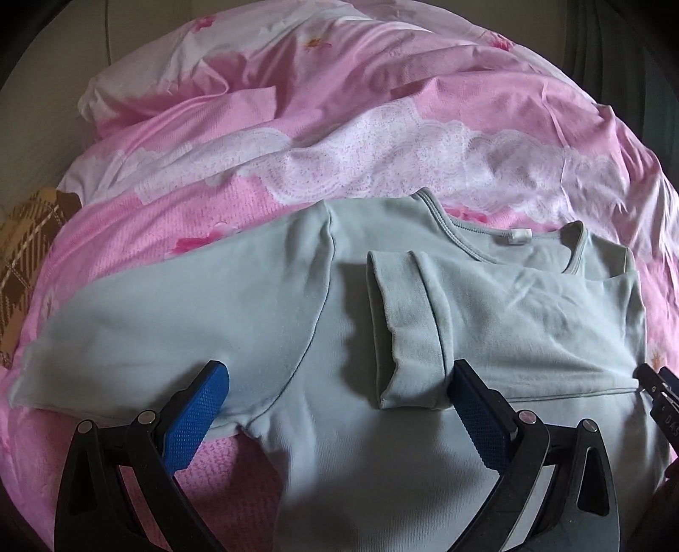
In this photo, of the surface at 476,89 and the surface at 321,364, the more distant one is the surface at 476,89.
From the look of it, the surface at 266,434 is 84 mm from the camera.
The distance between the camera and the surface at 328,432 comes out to 84 mm.
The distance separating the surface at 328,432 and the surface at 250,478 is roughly 37 mm.
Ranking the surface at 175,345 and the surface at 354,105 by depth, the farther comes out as the surface at 354,105.
